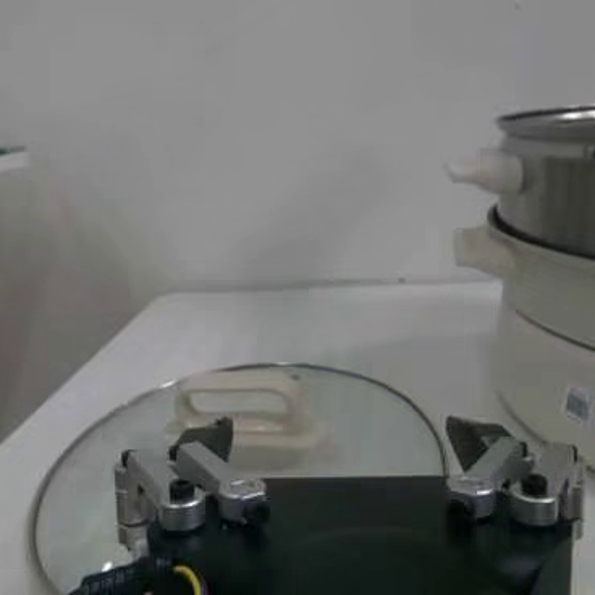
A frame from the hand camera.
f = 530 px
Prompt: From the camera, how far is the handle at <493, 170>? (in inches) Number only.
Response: 13.6

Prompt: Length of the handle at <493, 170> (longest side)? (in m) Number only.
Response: 0.046

